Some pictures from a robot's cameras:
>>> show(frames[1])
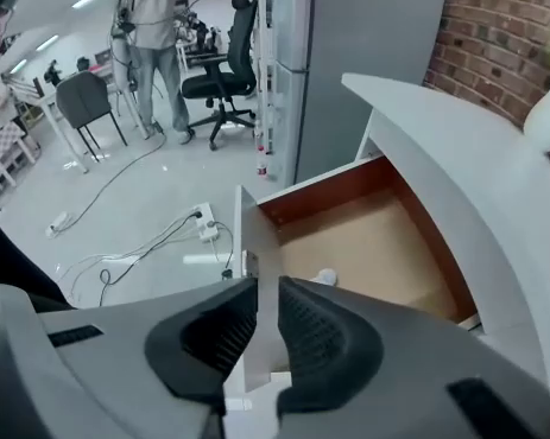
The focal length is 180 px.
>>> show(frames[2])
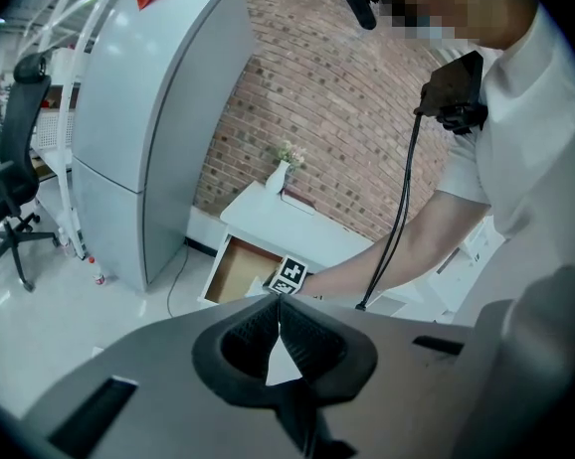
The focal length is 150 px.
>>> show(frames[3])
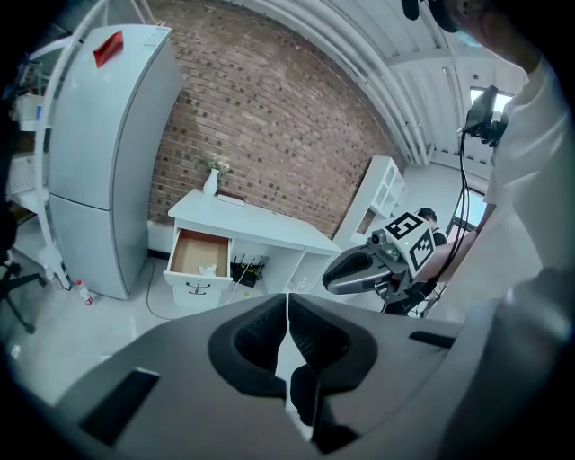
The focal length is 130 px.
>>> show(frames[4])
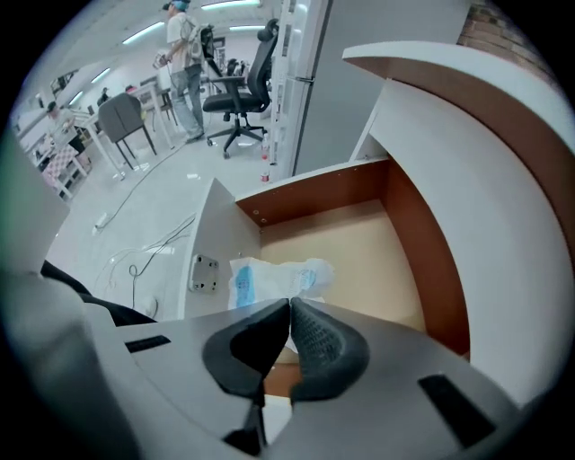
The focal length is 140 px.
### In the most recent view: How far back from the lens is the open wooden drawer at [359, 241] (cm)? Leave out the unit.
26

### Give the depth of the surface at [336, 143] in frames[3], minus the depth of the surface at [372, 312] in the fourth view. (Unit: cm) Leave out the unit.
127

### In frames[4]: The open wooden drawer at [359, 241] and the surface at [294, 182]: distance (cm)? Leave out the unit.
17

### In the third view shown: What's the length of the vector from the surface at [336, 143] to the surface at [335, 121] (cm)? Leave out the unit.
28

